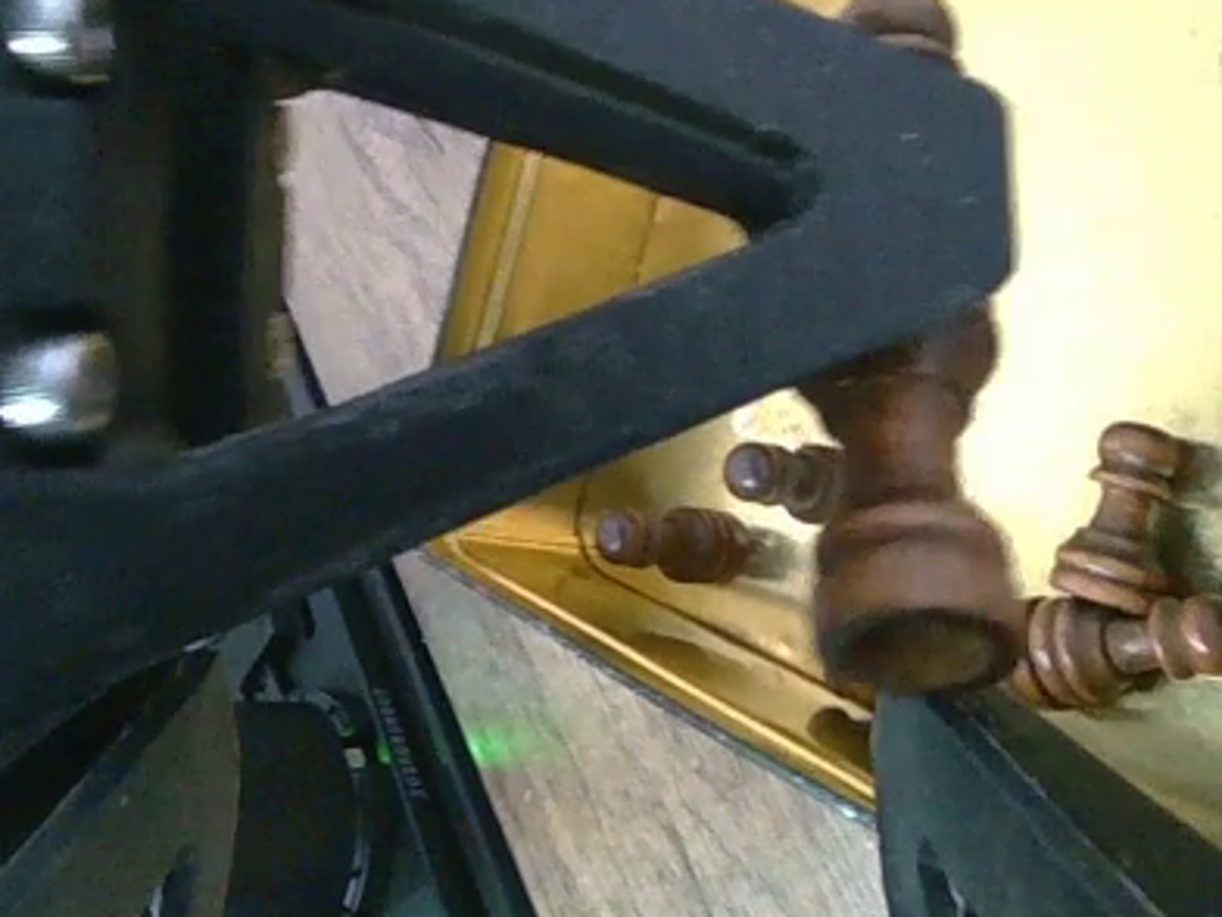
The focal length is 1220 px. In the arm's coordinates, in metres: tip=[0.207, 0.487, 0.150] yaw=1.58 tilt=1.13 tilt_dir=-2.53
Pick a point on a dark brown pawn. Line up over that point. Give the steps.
Dark brown pawn: at (1111, 566)
Spot straight below the gripper: (553, 722)
Gap right in the picture ≈ -0.007 m (measured in the arm's xy plane; from this camera angle, the point appears right of the landing spot)
Gap up in the picture ≈ 0.026 m
Picture right, in the arm's axes = (cos(yaw), sin(yaw)) = (cos(1.58), sin(1.58)) = (-0.009, 1.000)
Picture up, in the arm's axes = (-sin(yaw), cos(yaw)) = (-1.000, -0.009)
Move = gap right × picture right + gap up × picture up = -0.007 × (-0.009, 1.000) + 0.026 × (-1.000, -0.009) = (-0.026, -0.007) m
Goal = tip + move = (0.207, 0.487) + (-0.026, -0.007) = (0.181, 0.480) m
Length of the move = √((-0.026)² + (-0.007)²) = 0.027 m
Lined up before the move (within 0.02 m)? 0.027 ≥ 0.02, so no
